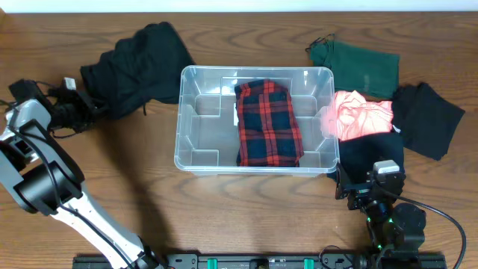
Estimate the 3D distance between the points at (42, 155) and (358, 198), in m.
0.582
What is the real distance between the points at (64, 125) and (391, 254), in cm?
77.0
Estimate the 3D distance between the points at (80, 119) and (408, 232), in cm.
76.1
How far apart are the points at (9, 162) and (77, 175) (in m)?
0.097
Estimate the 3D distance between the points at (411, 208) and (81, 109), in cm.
76.3
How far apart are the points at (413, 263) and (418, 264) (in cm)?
0.9
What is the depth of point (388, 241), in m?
0.635
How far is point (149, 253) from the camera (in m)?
0.699
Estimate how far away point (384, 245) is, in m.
0.638
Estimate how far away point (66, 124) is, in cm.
82.3
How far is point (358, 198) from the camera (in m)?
0.695
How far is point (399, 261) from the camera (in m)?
0.616
